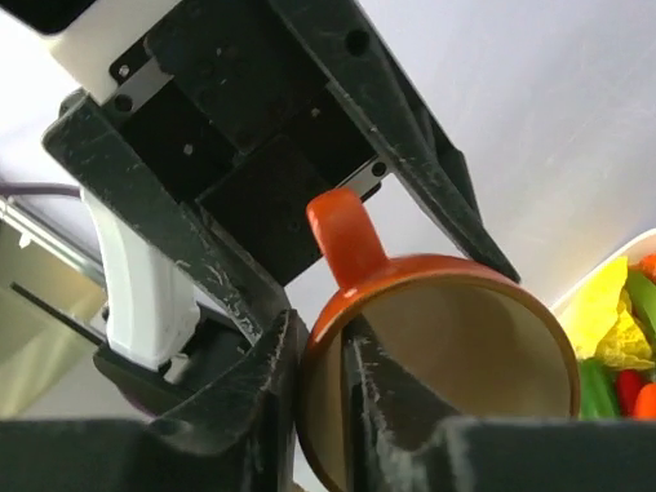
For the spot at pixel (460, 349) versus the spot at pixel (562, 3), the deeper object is the spot at pixel (562, 3).
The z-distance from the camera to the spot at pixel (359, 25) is 16.2 cm.
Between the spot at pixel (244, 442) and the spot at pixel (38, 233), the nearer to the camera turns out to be the spot at pixel (244, 442).
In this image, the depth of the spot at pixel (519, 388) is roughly 14.6 cm.
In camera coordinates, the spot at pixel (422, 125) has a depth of 19.3 cm.
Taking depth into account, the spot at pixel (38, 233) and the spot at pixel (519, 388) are 89.5 cm apart.
